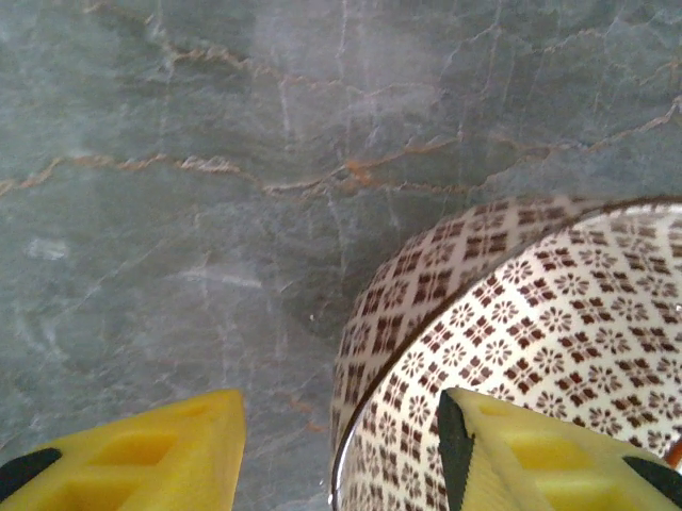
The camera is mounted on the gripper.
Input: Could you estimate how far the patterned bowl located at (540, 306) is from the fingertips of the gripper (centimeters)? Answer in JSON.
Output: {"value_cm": 7.8}
